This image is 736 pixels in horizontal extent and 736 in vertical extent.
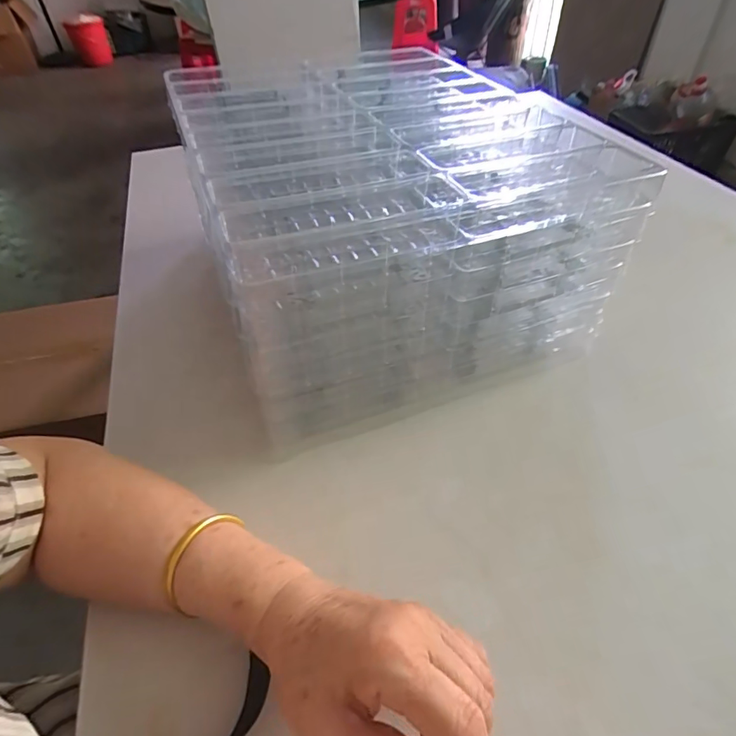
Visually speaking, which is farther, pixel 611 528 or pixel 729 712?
pixel 611 528

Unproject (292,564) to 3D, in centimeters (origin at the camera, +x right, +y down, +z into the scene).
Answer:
(-4.8, 12.6, 29.4)

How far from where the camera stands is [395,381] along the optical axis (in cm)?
40.7

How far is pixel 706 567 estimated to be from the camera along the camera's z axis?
1.079 ft

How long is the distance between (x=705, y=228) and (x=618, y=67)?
76.73 inches

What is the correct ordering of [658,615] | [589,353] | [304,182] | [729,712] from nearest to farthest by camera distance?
[729,712]
[658,615]
[589,353]
[304,182]

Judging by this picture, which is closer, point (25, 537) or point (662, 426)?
point (25, 537)

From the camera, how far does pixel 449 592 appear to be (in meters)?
0.327

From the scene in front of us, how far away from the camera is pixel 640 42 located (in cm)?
194.2

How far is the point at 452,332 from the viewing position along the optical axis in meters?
0.399

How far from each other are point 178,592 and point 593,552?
0.958 feet

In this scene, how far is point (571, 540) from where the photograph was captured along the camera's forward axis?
13.72 inches

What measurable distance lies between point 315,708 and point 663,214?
669mm

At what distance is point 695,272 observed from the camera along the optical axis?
54.2 centimetres

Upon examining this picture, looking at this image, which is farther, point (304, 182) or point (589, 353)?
point (304, 182)

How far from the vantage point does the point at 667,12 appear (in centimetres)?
181.9

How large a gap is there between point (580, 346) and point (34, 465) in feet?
1.570

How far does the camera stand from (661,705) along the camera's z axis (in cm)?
27.9

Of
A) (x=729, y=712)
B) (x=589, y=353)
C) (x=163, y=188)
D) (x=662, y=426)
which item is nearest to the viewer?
(x=729, y=712)

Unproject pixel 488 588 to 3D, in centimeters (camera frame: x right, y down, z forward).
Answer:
(8.6, 15.7, 32.8)

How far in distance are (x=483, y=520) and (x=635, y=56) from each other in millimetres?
2420

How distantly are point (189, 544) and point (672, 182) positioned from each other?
0.763 metres

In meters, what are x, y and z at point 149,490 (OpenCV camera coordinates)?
(-0.153, 0.086, 0.322)
